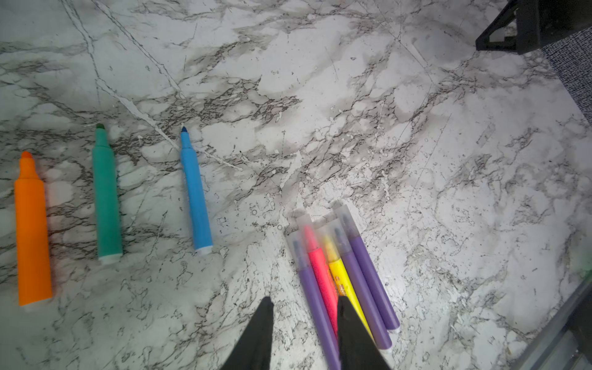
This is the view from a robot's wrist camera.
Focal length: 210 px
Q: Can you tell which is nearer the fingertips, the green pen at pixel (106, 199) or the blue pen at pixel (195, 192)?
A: blue pen
